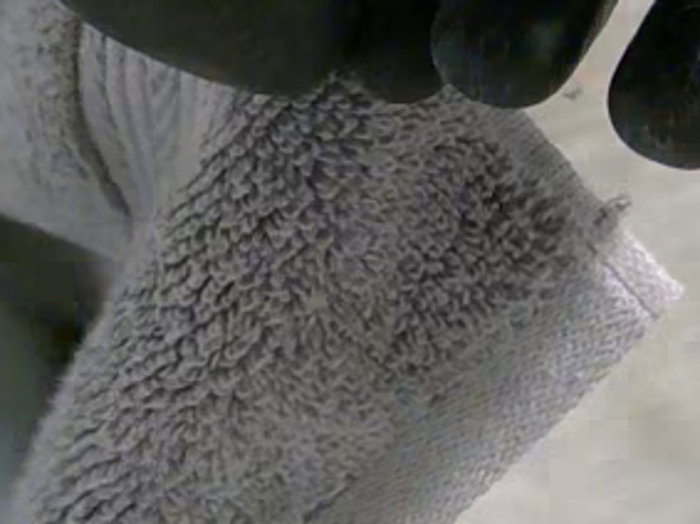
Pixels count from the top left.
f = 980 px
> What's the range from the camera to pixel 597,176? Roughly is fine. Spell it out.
fifty-nine centimetres
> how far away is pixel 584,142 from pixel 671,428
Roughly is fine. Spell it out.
eighteen centimetres
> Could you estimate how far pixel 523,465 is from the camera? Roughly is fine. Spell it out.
sixty-two centimetres
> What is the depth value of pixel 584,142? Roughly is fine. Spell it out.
fifty-nine centimetres
